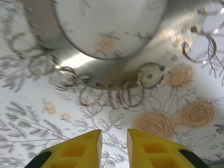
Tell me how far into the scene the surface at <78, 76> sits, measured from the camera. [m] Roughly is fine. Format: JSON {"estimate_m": 0.13}
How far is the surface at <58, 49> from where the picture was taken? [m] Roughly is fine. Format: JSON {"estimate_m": 0.12}
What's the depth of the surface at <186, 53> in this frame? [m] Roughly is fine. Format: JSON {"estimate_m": 0.11}
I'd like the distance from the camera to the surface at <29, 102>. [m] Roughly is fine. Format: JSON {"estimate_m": 0.14}
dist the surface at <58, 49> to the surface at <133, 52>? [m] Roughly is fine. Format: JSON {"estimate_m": 0.07}
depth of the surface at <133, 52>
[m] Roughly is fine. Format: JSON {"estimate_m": 0.11}
